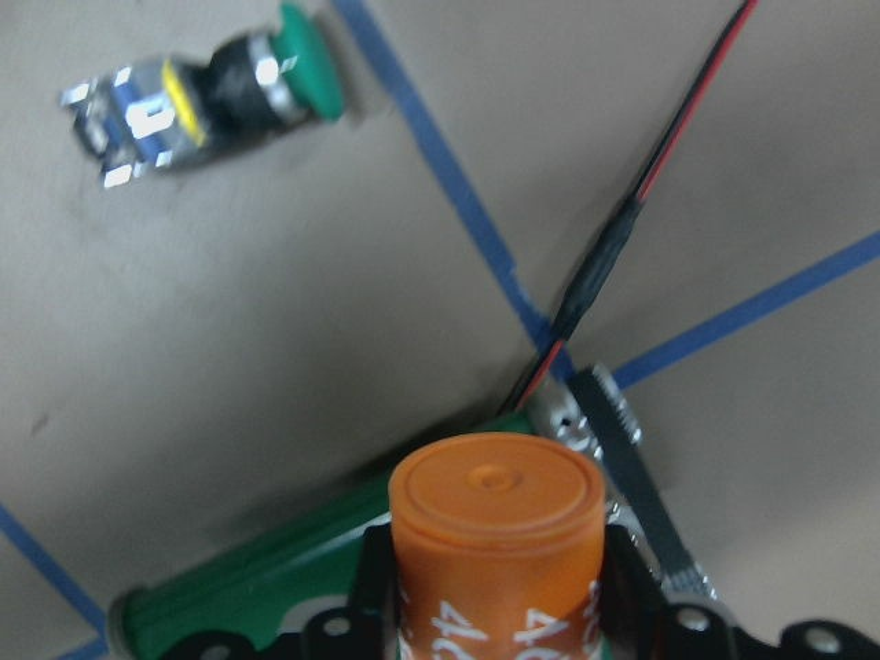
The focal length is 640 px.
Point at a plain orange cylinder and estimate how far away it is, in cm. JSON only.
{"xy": [499, 512], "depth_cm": 12.7}
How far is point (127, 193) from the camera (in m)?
0.23
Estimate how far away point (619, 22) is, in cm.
21.8
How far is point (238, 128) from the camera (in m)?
0.20
